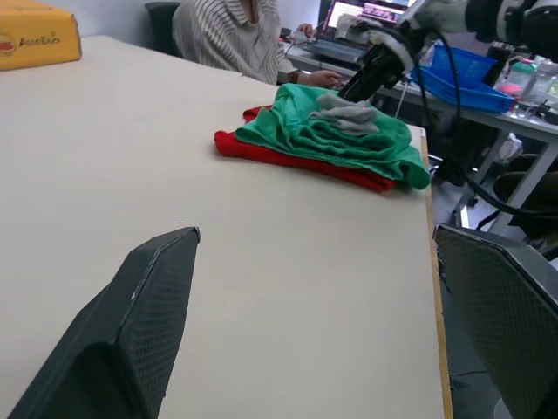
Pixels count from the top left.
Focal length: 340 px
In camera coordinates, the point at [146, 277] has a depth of 0.066 m.
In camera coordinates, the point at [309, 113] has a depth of 0.445 m.
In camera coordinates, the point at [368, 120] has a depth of 0.433 m.
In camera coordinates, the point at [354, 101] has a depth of 0.493 m.
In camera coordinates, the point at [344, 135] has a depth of 0.413 m.
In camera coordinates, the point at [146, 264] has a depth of 0.069 m.
